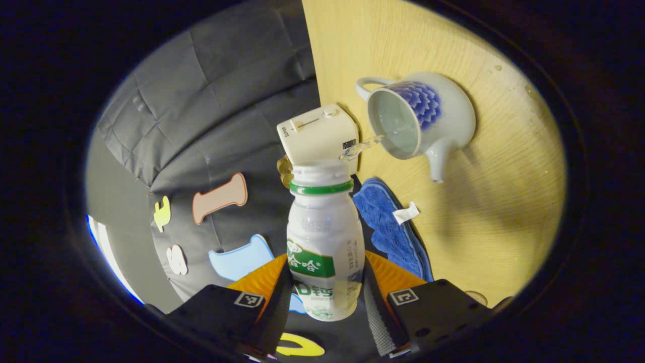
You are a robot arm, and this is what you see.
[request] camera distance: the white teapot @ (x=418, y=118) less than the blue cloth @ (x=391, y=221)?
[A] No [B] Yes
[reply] B
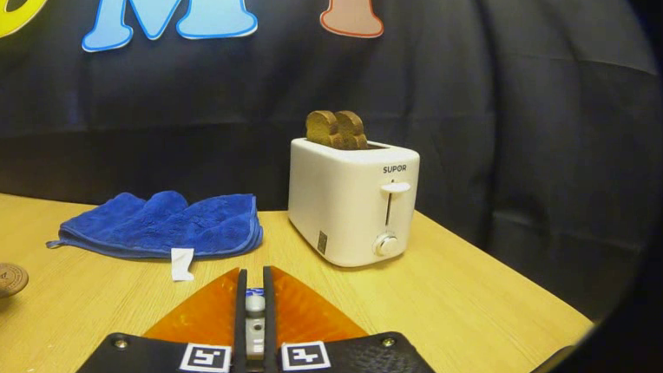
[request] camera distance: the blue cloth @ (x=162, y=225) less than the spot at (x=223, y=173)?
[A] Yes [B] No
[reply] A
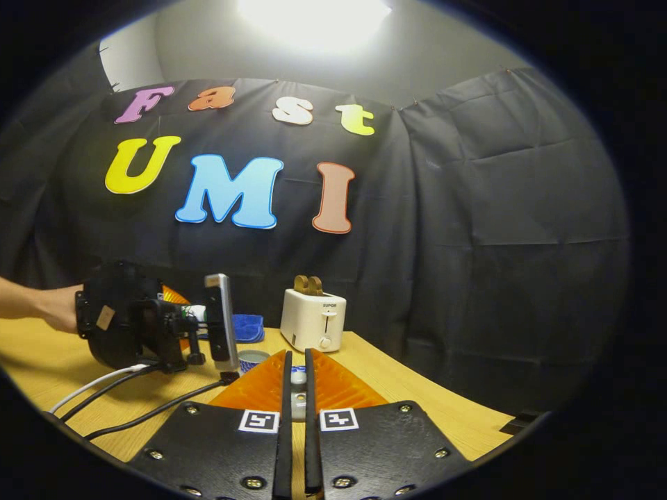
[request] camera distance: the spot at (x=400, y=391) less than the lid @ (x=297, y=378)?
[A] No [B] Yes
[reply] A
